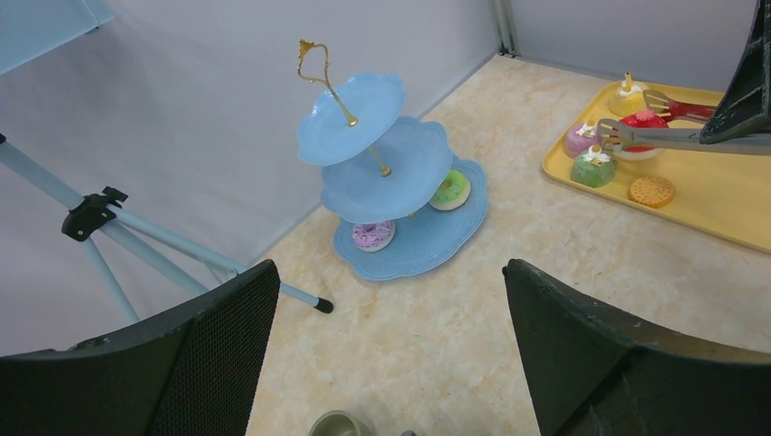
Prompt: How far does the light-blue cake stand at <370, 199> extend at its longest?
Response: ~27.7 centimetres

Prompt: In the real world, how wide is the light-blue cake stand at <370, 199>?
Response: ~19.5 centimetres

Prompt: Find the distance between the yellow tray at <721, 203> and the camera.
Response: ~45.4 centimetres

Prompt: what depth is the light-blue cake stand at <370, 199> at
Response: ~54.3 centimetres

